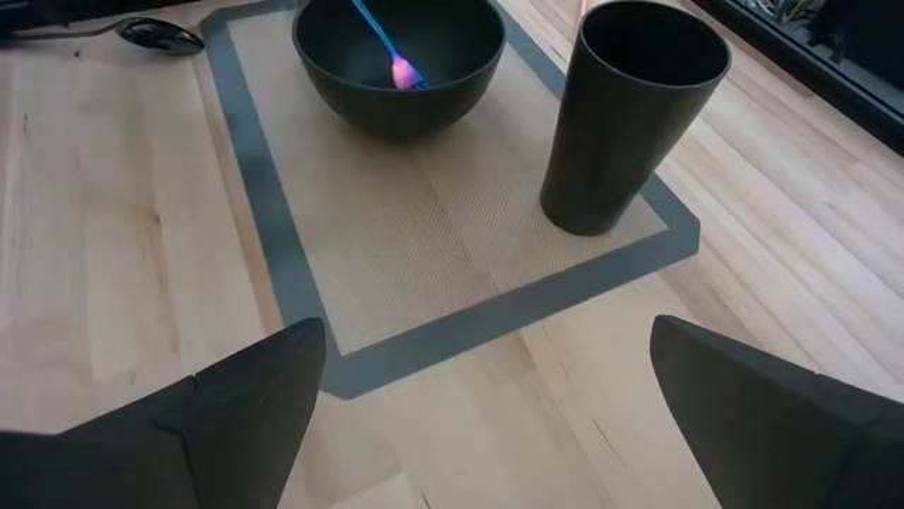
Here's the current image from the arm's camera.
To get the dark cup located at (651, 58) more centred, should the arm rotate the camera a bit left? No.
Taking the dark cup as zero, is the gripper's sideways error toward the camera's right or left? Left.
